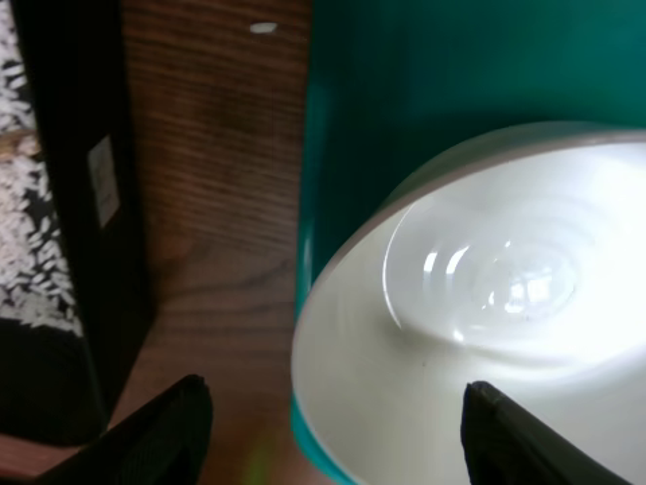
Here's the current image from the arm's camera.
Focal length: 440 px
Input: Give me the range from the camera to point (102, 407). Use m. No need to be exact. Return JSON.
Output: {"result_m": 0.13}
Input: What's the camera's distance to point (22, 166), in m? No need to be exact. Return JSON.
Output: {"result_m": 0.14}
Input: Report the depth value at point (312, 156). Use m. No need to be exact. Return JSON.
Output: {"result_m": 0.12}
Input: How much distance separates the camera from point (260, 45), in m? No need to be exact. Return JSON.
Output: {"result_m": 0.11}
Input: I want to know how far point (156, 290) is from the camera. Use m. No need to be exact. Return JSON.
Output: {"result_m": 0.16}
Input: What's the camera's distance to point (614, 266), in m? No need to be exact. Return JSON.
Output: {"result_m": 0.12}
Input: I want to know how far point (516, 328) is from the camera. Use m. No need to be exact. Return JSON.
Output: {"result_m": 0.14}
